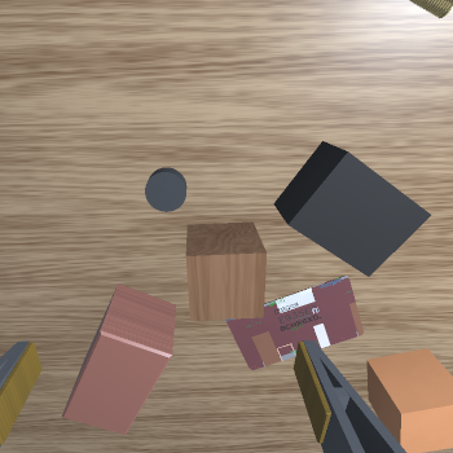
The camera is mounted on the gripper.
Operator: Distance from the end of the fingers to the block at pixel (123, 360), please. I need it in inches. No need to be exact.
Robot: 3 in.
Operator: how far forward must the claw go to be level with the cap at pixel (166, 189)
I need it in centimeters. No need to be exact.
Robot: 8 cm.
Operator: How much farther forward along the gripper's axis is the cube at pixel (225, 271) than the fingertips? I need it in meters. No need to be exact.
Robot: 0.05 m.
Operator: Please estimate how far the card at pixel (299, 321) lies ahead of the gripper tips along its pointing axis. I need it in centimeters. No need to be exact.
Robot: 9 cm.
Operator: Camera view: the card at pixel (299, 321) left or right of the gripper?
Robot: Right.
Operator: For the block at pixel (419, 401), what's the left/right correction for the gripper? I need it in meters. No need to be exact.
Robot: Right 0.15 m.
